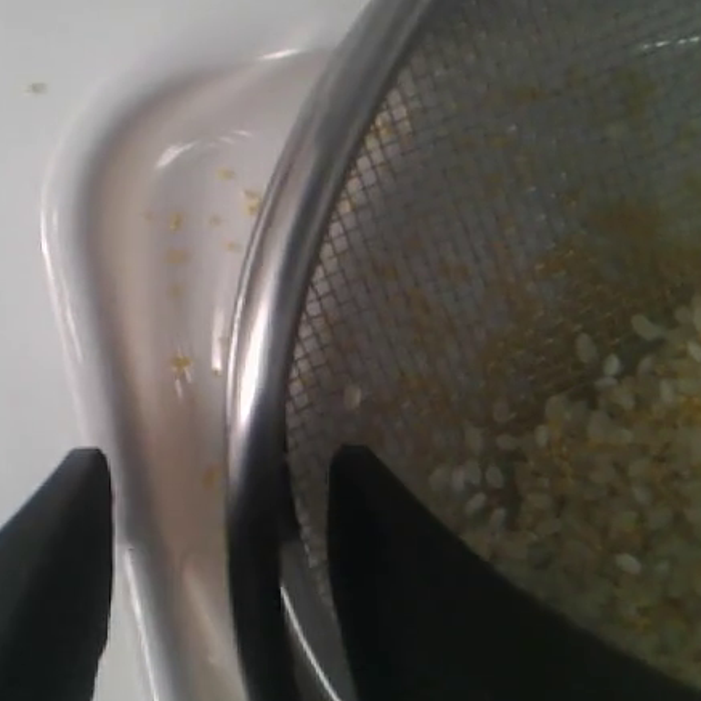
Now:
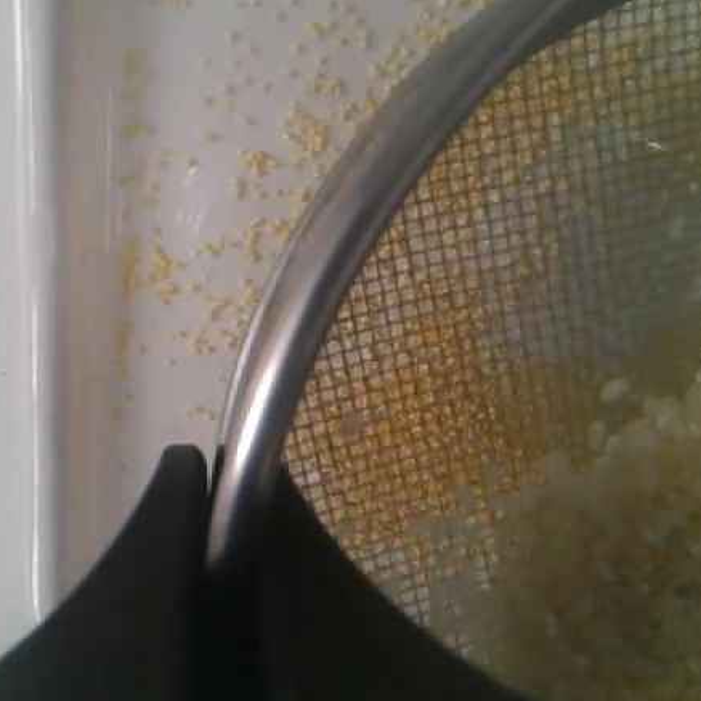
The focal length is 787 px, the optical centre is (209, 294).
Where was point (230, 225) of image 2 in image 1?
hidden
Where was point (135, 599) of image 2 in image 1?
on the gripper
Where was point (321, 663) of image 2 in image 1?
on the gripper
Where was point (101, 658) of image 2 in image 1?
on the gripper
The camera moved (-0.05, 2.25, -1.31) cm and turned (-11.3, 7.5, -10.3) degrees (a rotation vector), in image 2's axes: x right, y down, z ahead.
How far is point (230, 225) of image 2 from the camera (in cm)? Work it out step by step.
In image 1: hidden, so can't triangulate
Estimated depth: about 16.9 cm
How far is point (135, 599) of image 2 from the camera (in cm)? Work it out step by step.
In image 1: it moves with the camera, so can't triangulate
Estimated depth: about 7.7 cm
